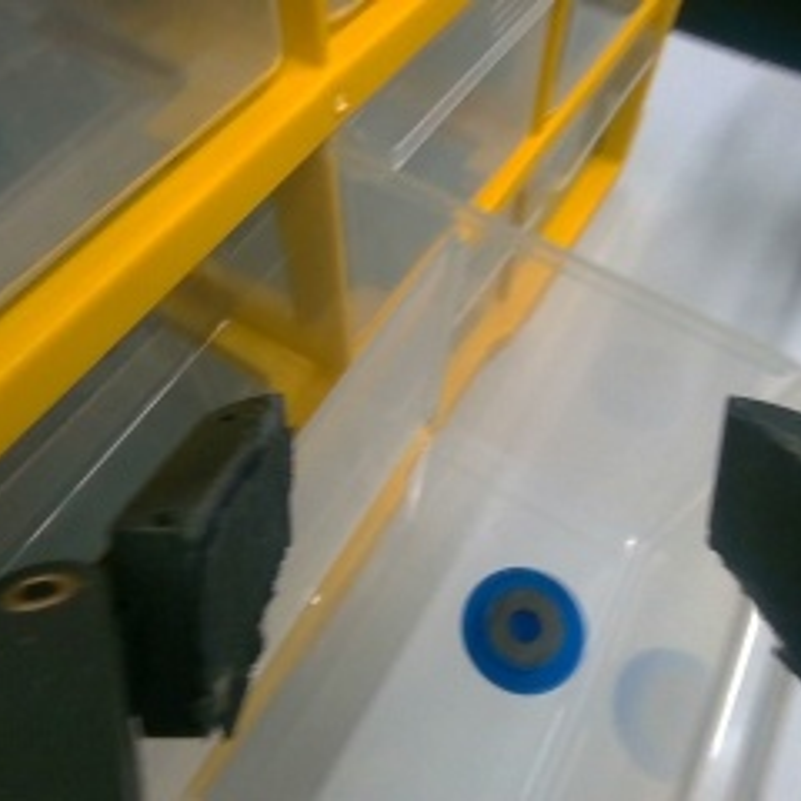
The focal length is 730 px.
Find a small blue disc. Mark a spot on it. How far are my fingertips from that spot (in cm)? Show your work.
Where the fingertips would meet: at (502, 448), depth: about 11.4 cm
Small blue disc: at (522, 625), depth: about 16.8 cm
Forward = object depth - fingertip depth = 16.8 - 11.4 = 5.4 cm
Right of the fingertips: about 0.9 cm
Down from the fingertips: about 4.5 cm
Total distance = sqrt(forward^2 + right^2 + down^2) = sqrt(5.4^2 + 0.9^2 + 4.5^2) = 7.1 cm
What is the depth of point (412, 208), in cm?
14.0
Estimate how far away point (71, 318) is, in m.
0.098
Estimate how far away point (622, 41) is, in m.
0.301
